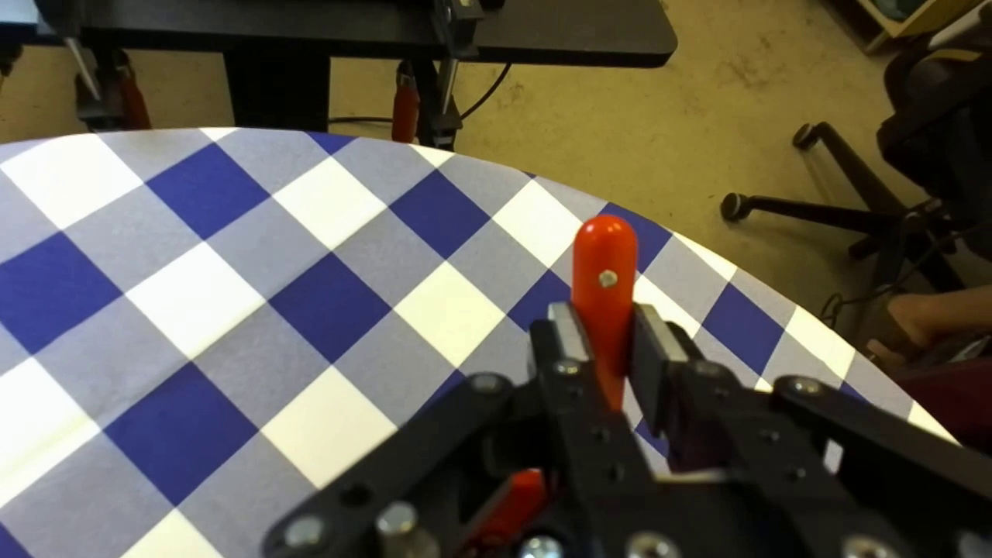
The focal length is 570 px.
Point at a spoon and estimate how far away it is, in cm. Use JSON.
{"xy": [604, 260], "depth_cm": 16.1}
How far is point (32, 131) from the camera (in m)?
1.030
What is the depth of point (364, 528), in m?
0.081
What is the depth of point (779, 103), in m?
1.801
